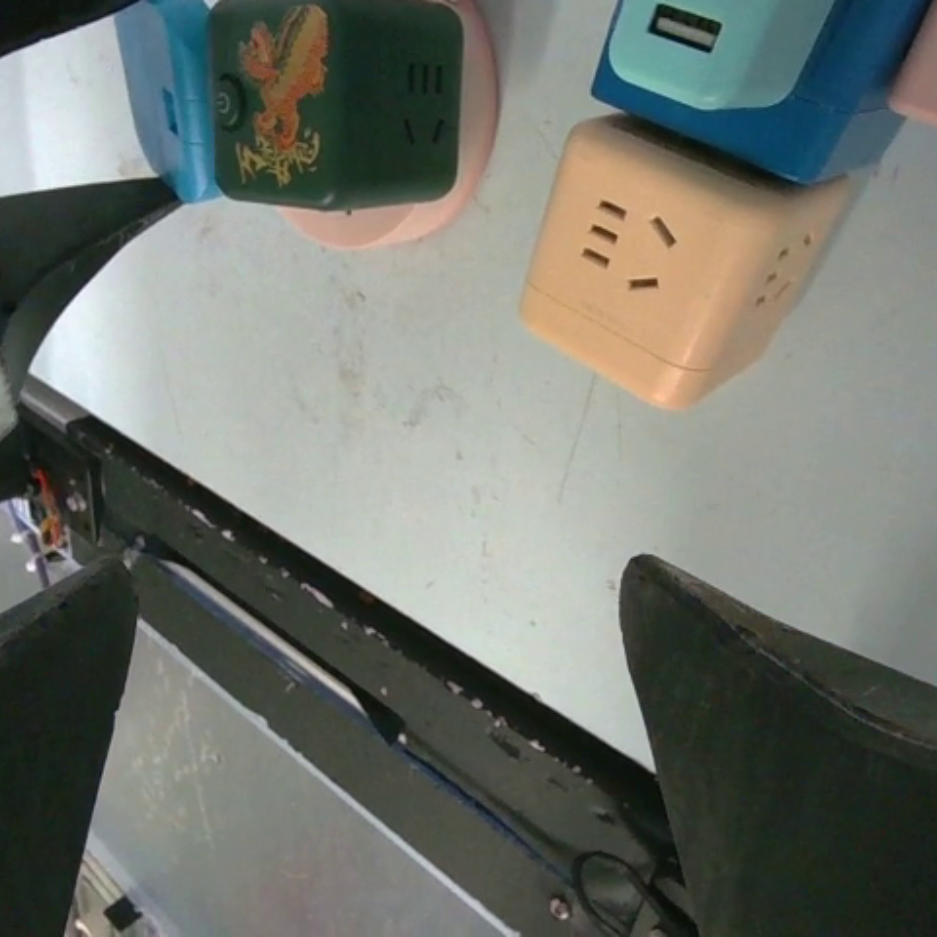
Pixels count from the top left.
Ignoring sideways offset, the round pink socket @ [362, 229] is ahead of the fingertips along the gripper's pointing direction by 7.2 in.
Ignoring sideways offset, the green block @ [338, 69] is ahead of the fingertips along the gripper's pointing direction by 5.5 in.
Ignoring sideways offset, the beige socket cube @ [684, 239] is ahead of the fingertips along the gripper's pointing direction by 3.2 in.
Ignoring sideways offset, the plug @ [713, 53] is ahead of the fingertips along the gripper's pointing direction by 2.5 in.
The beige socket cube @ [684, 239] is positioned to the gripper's right.
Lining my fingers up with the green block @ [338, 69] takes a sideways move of 0.4 in left.
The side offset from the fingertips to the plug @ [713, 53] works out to 2.3 in right.
